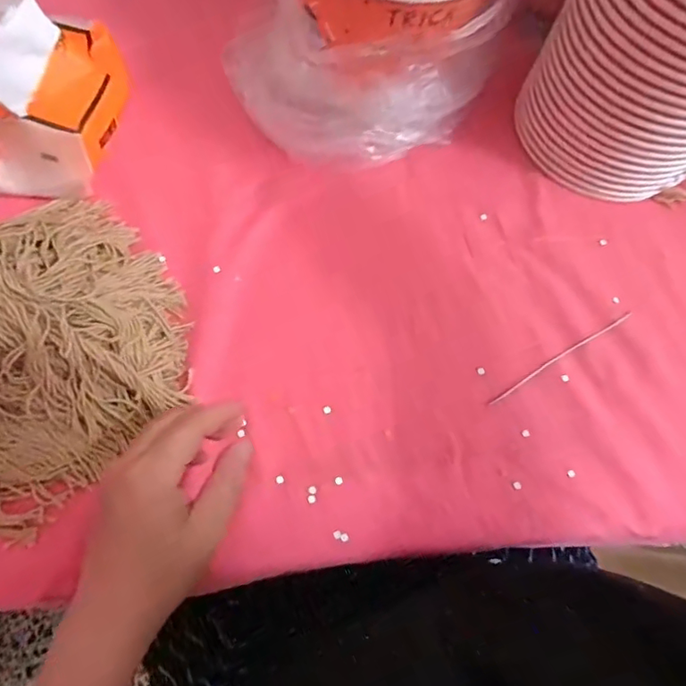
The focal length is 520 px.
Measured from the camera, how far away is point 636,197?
1.569ft

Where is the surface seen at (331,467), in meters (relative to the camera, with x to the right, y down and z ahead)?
(-0.008, 0.089, 0.374)

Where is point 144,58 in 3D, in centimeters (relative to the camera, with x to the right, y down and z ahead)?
(-18.8, -26.9, 48.5)

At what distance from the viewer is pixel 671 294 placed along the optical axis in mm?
448

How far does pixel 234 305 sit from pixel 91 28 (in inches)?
10.44

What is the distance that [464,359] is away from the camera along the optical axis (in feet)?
1.367

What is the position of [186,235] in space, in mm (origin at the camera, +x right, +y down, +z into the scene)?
(-129, -88, 422)

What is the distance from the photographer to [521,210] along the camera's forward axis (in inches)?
18.03

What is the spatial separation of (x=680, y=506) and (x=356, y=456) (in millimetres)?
231

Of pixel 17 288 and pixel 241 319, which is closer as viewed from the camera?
pixel 17 288

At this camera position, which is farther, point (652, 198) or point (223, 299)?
point (652, 198)

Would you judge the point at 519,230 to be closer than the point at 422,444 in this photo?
No

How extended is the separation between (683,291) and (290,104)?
1.176 feet

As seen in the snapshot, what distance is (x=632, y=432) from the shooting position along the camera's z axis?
1.309 ft

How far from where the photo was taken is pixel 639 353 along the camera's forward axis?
42.6cm

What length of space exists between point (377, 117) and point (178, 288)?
0.210 m

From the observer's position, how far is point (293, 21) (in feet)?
1.401

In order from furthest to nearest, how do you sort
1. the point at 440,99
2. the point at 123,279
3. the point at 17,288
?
1. the point at 440,99
2. the point at 123,279
3. the point at 17,288

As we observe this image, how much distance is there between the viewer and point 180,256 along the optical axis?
0.409m

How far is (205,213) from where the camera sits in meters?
0.435

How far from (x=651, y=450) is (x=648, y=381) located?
5.4 centimetres

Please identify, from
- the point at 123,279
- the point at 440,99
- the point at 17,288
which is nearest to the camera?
the point at 17,288
